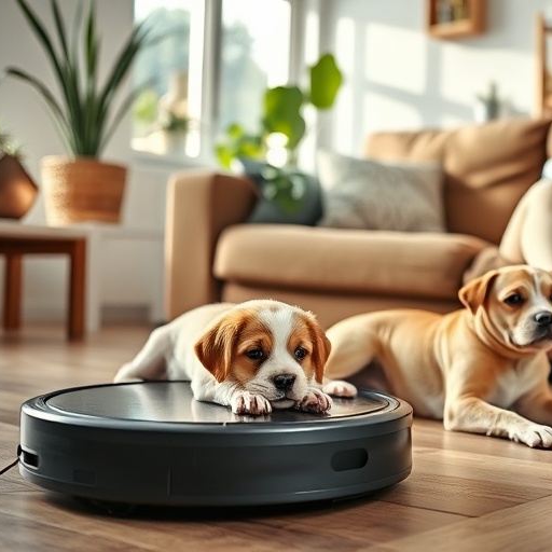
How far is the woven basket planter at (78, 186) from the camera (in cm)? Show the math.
Edge pixels: (42, 189), (125, 189)
Real span ~ 35.2 cm
Apparent span = 125 - 42 = 83 px
Focal length ~ 910 px
Distance from the camera = focal length * real span / apparent span = 910 * 35.2 / 83 = 385.9 cm
